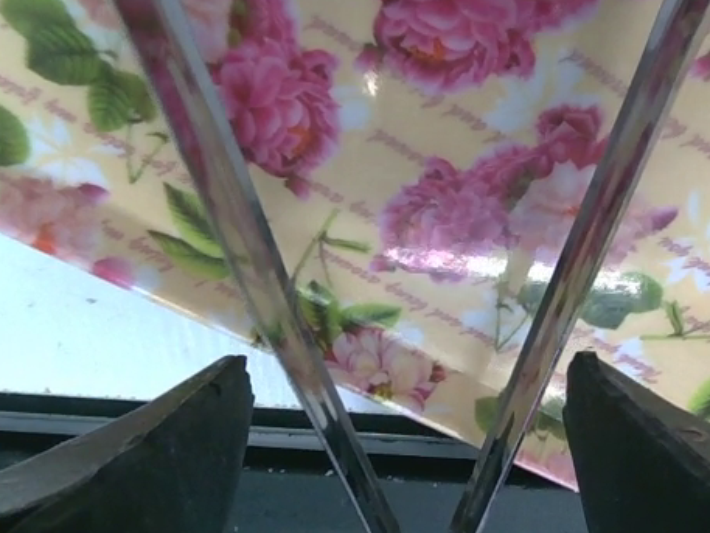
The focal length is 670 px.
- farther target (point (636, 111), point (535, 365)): point (535, 365)
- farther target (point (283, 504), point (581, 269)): point (283, 504)
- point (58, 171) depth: 17.5 cm
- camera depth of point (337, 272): 18.0 cm
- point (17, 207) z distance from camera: 17.1 cm
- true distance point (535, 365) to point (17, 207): 13.6 cm
